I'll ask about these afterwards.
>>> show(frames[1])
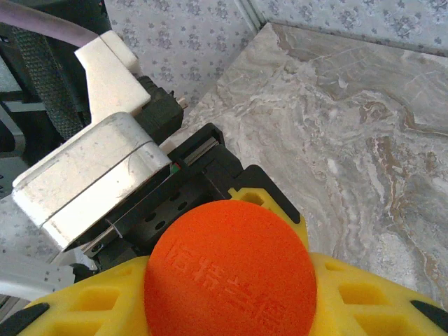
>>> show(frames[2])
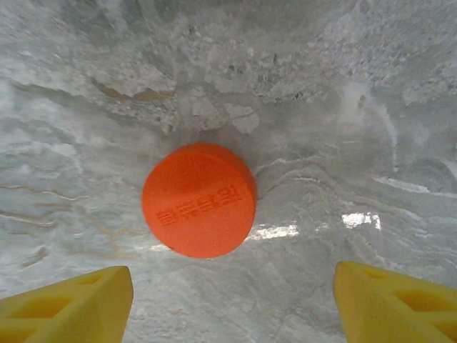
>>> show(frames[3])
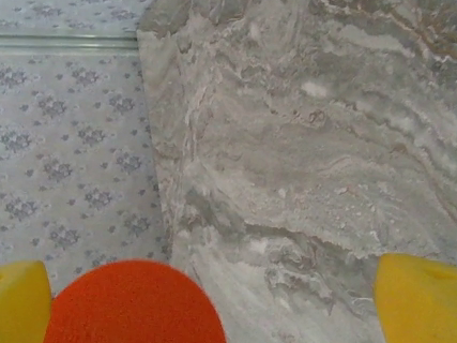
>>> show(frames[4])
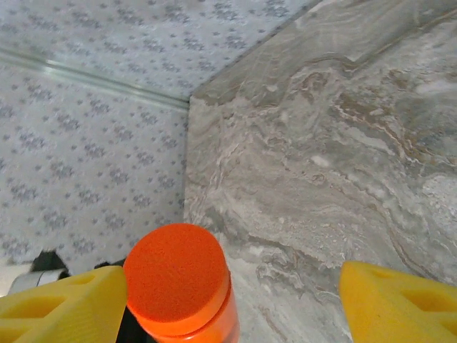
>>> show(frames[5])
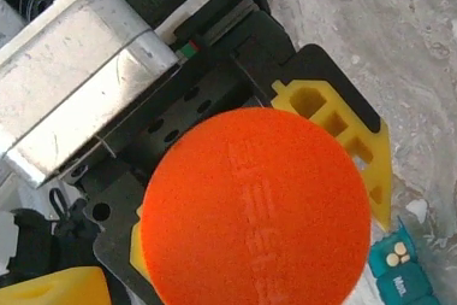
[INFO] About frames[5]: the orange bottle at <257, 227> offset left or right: 9mm left
